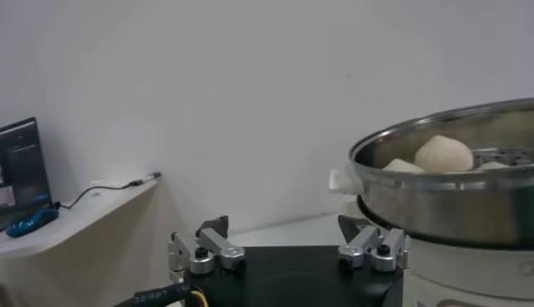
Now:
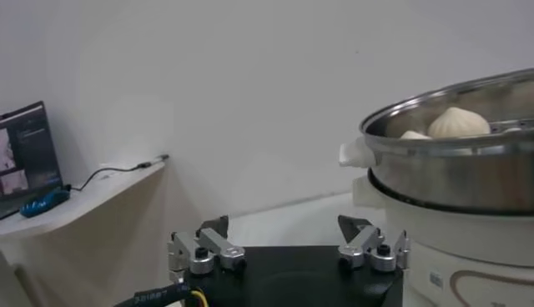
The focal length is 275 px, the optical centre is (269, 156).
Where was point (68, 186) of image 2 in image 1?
[57, 203]
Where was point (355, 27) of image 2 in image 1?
[346, 52]
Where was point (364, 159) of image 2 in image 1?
[353, 186]
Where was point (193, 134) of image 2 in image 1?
[186, 153]
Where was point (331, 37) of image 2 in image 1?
[323, 62]
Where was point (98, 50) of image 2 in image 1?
[94, 68]
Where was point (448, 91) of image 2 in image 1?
[433, 118]
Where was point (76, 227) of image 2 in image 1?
[63, 245]
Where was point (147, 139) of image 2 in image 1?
[139, 157]
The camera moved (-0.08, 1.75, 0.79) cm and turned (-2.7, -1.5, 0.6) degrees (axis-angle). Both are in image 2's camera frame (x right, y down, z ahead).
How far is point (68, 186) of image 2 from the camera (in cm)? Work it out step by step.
Same point in image 1: (57, 203)
Lens distortion: small
With the camera's turn undone = (57, 203) rotated by (2.7, 1.5, -0.6) degrees = (70, 191)
Disparity in y = 191 - 186 = 5 px, too small to triangulate
Estimated depth ≈ 71.8 cm
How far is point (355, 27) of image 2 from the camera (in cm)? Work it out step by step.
Same point in image 1: (346, 52)
Lens distortion: small
With the camera's turn undone = (346, 52) rotated by (2.7, 1.5, -0.6) degrees = (354, 35)
Disparity in y = 35 - 27 = 8 px, too small to triangulate
Estimated depth ≈ 59.9 cm
